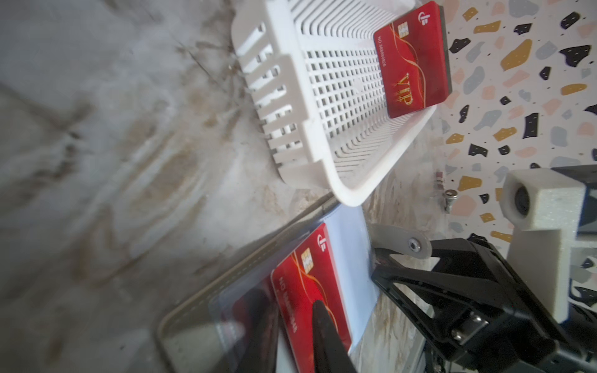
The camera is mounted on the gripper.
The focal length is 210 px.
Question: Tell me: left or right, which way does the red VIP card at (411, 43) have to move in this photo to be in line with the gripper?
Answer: left

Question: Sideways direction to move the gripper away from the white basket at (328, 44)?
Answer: left

